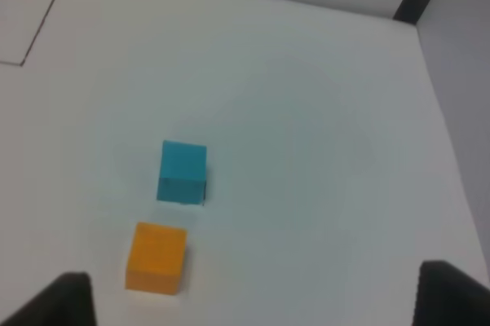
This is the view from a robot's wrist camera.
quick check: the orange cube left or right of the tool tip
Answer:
Left.
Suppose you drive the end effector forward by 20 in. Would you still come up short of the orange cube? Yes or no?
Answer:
No.
